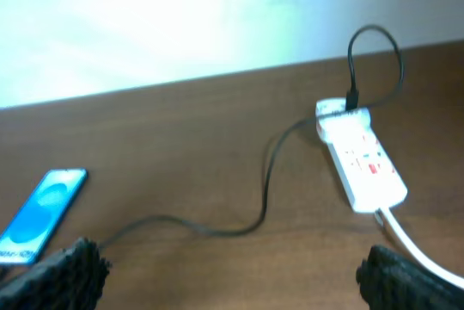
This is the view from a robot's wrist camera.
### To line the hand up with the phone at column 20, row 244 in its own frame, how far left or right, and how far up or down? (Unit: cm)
Move the gripper 28.2 cm left and 18.5 cm down.

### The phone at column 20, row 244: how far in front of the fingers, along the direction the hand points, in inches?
Looks like 8.1 in.

